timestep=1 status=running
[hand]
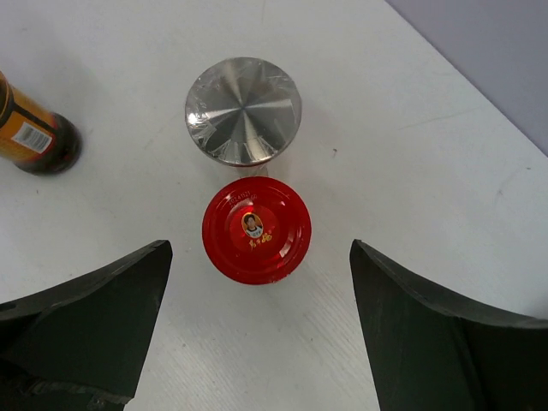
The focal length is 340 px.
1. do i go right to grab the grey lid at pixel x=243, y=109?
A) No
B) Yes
A
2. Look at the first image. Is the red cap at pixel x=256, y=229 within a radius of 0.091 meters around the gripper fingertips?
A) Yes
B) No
A
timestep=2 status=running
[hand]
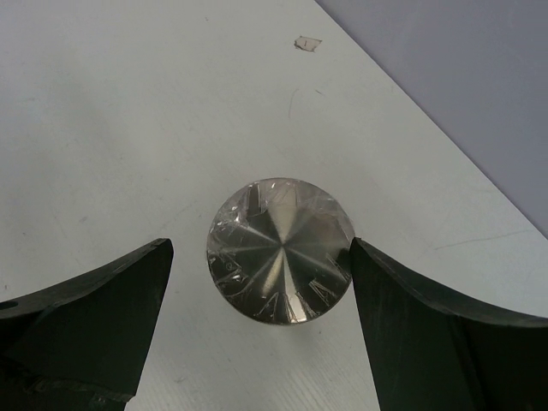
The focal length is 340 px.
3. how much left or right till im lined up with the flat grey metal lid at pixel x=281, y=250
0.009 meters to the right
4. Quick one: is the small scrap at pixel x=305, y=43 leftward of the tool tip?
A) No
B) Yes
A
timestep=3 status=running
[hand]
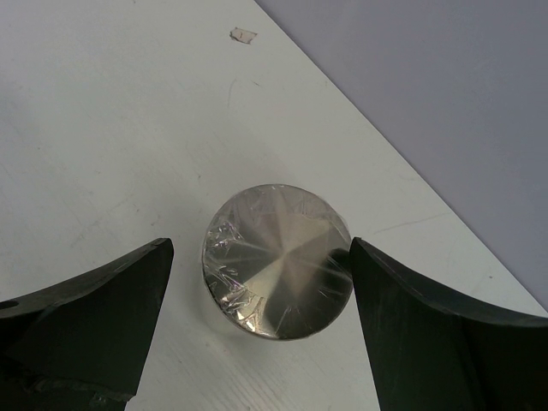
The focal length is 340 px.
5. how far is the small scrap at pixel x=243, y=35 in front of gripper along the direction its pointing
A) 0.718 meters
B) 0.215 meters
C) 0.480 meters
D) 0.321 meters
D
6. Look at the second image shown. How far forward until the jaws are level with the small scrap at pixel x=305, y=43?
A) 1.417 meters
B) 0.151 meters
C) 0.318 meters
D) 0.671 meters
C
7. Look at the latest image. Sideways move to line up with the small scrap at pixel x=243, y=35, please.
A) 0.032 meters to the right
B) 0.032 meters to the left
B
